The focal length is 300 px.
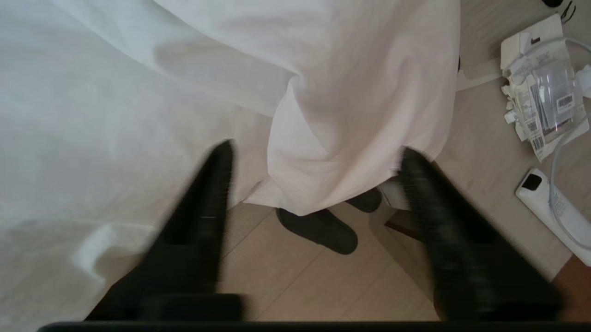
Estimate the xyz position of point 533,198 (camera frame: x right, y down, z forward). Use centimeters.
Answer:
(35.4, 4.7, 43.7)

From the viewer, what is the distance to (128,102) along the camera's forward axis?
16.7cm

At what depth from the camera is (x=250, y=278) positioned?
0.834 meters

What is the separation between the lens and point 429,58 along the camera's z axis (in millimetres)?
217

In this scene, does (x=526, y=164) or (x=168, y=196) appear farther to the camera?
(x=526, y=164)

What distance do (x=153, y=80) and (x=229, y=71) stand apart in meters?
0.044

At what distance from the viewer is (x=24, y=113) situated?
161mm

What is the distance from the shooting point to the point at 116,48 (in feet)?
0.524

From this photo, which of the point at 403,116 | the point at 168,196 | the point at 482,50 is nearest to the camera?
the point at 168,196

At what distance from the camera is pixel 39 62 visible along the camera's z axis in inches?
6.11

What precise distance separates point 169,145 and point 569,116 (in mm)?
554

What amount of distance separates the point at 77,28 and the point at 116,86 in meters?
0.032

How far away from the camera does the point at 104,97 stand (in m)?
0.164

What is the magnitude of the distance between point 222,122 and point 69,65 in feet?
0.278

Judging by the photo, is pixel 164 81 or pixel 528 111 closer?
pixel 164 81

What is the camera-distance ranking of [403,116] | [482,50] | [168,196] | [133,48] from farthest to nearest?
[482,50]
[403,116]
[168,196]
[133,48]

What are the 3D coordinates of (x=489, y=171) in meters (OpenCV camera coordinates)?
(0.287, 0.006, 0.435)

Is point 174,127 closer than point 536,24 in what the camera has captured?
Yes

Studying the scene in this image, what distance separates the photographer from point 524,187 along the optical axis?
17.28 inches

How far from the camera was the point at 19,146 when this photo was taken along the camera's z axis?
0.543ft

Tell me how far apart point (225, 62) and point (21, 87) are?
10.7 centimetres

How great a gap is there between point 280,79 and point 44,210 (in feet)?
0.544

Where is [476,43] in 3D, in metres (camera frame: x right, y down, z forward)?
(0.257, -0.175, 0.419)
